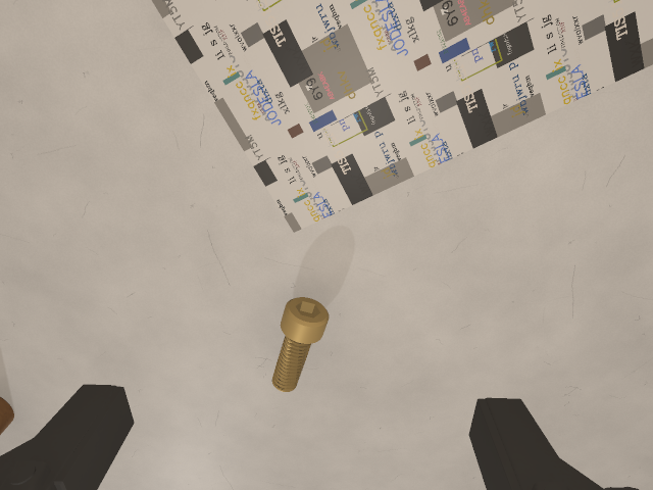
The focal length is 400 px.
What's the z-distance of the bolt @ (x=298, y=339) from the camera? Measure in mm. No need to be exact. 213 millimeters
What's the z-distance of point (x=215, y=382) from the camera? Measure in mm. No need to be exact. 264 millimeters
What's the z-distance of point (x=381, y=77) from the camera? Measure in mm. No need to be exact. 176 millimeters
What's the z-distance of point (x=308, y=437) from the camera? Measure in mm. No need to be exact. 285 millimeters
What's the z-distance of point (x=367, y=365) from the camera? Measure in mm. No need to be exact. 252 millimeters
What's the z-distance of point (x=31, y=194) from the camera? Measure in mm. No need to be exact. 208 millimeters
dist point (x=215, y=382) to the bolt @ (x=298, y=339)? Measure in mm. No need to be exact. 87 millimeters
camera to point (x=186, y=316) distance pls
Measure in mm. No need to be exact. 240 millimeters
